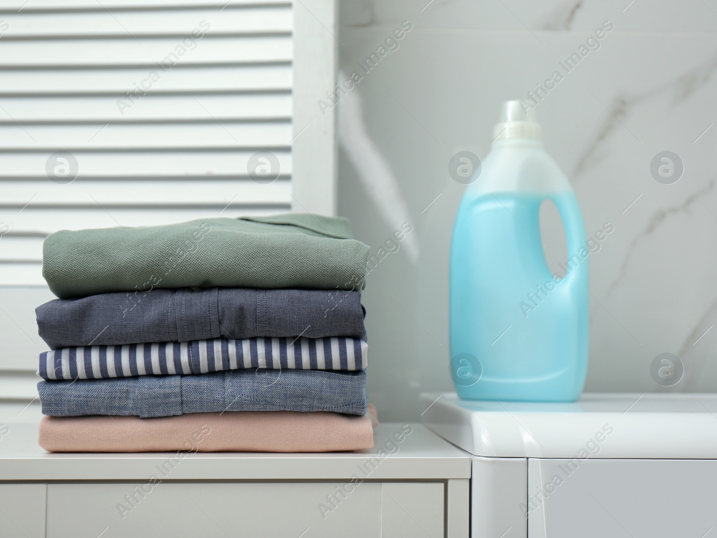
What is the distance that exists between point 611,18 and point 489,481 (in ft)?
2.32

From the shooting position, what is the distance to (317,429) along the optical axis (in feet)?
1.63

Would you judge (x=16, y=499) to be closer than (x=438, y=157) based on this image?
Yes

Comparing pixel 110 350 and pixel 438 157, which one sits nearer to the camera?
pixel 110 350

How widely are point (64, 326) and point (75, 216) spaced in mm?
287

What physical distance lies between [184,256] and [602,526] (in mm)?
412

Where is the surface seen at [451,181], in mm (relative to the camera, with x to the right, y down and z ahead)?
(135, -128, 823)

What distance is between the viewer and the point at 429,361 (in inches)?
31.8

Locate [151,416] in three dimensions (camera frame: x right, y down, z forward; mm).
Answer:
(-181, 129, 496)

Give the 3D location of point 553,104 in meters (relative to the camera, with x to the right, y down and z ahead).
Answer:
(0.29, -0.24, 0.83)

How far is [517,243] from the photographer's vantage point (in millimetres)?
619

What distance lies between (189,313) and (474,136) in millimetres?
514

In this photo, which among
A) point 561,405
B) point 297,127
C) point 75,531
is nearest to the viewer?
point 75,531

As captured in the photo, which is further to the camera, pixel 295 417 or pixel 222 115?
pixel 222 115

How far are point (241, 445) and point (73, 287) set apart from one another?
204mm

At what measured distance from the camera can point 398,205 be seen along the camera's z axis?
820 mm

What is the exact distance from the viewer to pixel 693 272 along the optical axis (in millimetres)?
819

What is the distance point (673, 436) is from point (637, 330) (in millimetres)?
379

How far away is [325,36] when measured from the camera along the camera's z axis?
2.32 feet

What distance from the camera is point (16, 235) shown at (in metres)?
0.74

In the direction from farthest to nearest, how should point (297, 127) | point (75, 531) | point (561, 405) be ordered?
point (297, 127) → point (561, 405) → point (75, 531)

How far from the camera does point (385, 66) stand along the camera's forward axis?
82 centimetres

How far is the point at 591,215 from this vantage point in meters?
0.82
